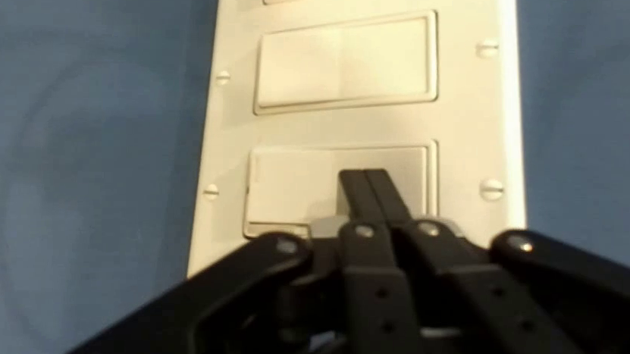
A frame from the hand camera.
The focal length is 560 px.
- white switch plate visible? Write 1 for yes and 0 for no.
= 1
- distance camera the point at (396, 164)
I need it in cm.
= 17.8
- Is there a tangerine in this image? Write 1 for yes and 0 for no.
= 0
- What's the distance from my viewpoint to the point at (450, 42) (cm)?
= 18.2
